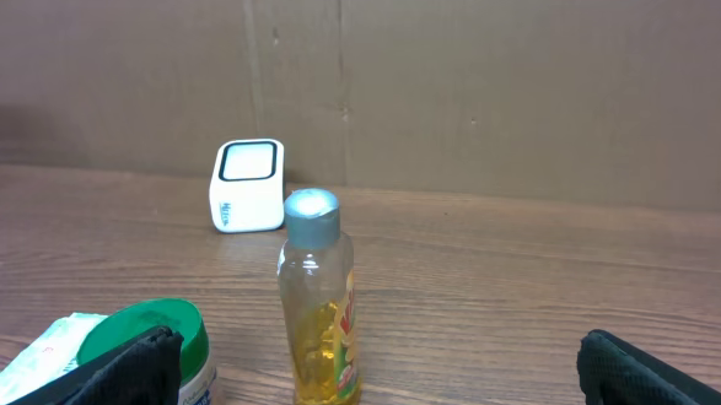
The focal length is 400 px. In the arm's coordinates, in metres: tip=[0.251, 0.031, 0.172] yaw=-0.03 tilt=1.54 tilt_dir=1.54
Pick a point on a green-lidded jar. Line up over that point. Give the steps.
Green-lidded jar: pixel (173, 313)
Where the gripper would land: below the image
Error right in the image ≈ -0.138 m
Error up in the image ≈ 0.125 m
Image right, in the arm's axes = (cos(yaw), sin(yaw)) = (cos(-0.03), sin(-0.03)) = (1.000, -0.030)
Image up, in the arm's axes = (-sin(yaw), cos(yaw)) = (0.030, 1.000)
Move = error right × image right + error up × image up = -0.138 × (1.000, -0.030) + 0.125 × (0.030, 1.000) = (-0.134, 0.129) m
New position = tip + move = (0.251, 0.031) + (-0.134, 0.129) = (0.117, 0.160) m
Distance to move = √((-0.134)² + 0.129²) = 0.186 m
Lined up already (within 0.02 m)? 0.186 ≥ 0.02, so no
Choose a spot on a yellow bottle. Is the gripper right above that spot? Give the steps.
Yellow bottle: pixel (315, 259)
Where the gripper would land: below the image
Error right in the image ≈ -0.043 m
Error up in the image ≈ 0.118 m
Image right, in the arm's axes = (cos(yaw), sin(yaw)) = (cos(-0.03), sin(-0.03)) = (1.000, -0.030)
Image up, in the arm's axes = (-sin(yaw), cos(yaw)) = (0.030, 1.000)
Move = error right × image right + error up × image up = -0.043 × (1.000, -0.030) + 0.118 × (0.030, 1.000) = (-0.039, 0.119) m
New position = tip + move = (0.251, 0.031) + (-0.039, 0.119) = (0.212, 0.150) m
Distance to move = √((-0.039)² + 0.119²) = 0.125 m
Lined up (within 0.02 m)? 0.125 ≥ 0.02, so no
